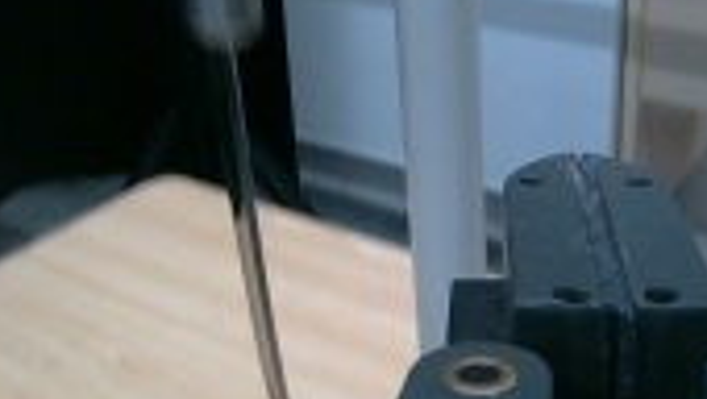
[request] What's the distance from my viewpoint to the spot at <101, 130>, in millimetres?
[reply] Its depth is about 1854 millimetres.
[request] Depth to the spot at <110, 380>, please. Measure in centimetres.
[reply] That's 55.9 centimetres.
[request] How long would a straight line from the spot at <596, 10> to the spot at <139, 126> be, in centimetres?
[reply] I get 94.3 centimetres.
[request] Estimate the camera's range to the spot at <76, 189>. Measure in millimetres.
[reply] It's about 1887 millimetres away.
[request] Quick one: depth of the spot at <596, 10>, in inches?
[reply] About 56.7 inches.
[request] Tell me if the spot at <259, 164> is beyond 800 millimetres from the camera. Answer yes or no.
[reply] Yes
